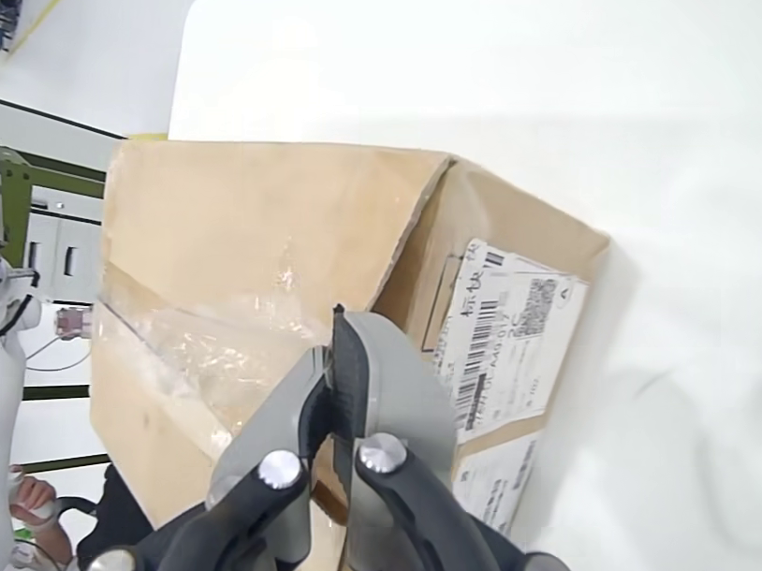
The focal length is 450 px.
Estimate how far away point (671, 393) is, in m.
0.22
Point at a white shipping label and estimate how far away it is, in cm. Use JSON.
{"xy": [513, 312], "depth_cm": 18.7}
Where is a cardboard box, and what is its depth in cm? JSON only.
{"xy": [234, 250], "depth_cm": 18.8}
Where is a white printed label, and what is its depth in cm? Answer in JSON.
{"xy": [488, 484], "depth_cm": 23.2}
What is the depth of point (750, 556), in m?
0.19
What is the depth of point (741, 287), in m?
0.20
